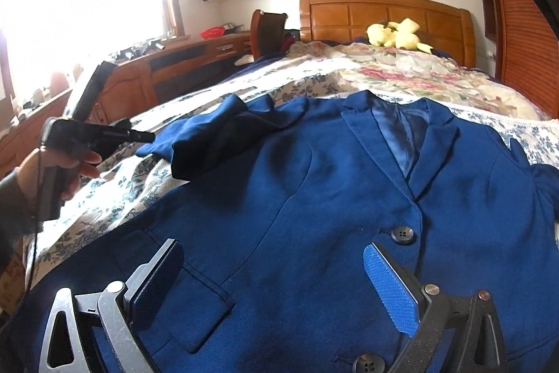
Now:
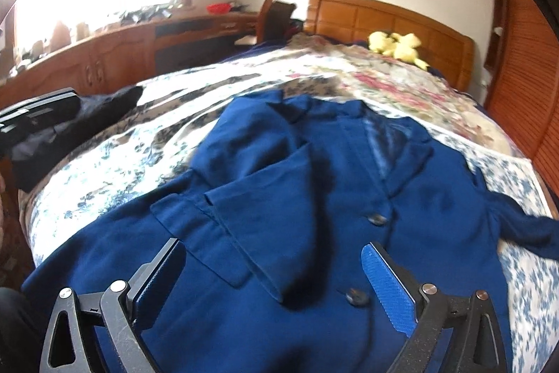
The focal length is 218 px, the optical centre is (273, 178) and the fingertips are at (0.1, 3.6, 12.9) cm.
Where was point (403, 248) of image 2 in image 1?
[443, 267]
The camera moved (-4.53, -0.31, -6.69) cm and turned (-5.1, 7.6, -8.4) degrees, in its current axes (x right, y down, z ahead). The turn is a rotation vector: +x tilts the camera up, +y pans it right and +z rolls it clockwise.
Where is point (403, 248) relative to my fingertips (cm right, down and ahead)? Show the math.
Same point in image 1: (443, 267)
Lens distortion: too large to triangulate
Estimated depth ≈ 19.8 cm
Right of the camera ≈ 14.2 cm
Down from the camera ≈ 7.6 cm
Offset = (right, down, depth) − fingertips = (14.2, 7.6, 19.8) − (0.1, 3.6, 12.9) = (14.1, 4.0, 6.9) cm
If I closed now, would that point be between the fingertips? no
